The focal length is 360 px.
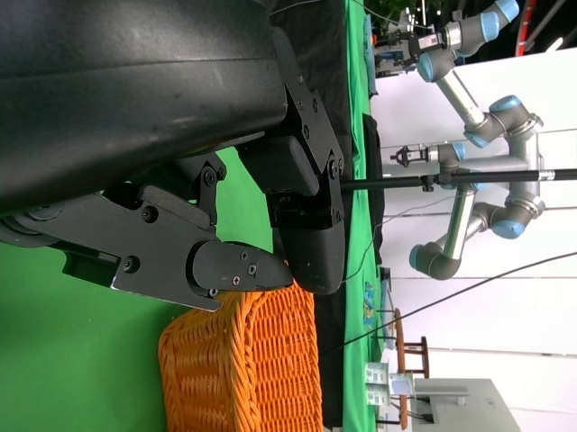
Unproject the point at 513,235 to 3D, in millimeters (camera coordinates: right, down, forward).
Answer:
(1041, 87, 1664)

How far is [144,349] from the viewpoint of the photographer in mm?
257

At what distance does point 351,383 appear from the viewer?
885mm

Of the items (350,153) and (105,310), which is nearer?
(105,310)

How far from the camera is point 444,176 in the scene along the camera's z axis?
0.86 meters

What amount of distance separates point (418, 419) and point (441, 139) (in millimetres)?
1439

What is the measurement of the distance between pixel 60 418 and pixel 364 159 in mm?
966

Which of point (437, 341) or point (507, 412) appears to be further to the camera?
point (437, 341)

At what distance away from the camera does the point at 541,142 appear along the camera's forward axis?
1863 millimetres

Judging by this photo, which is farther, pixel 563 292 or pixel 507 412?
pixel 563 292

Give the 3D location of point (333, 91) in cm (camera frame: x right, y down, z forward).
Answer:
(9.9, -31.8, 89.3)

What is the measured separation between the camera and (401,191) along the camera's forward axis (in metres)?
2.05

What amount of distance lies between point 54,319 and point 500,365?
2395 millimetres

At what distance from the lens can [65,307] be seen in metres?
0.20

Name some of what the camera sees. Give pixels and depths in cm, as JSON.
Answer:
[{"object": "basket", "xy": [244, 361], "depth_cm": 21.9}]

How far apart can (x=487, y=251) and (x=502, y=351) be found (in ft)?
1.92

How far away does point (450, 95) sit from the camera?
1544 millimetres

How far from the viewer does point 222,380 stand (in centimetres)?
22.9
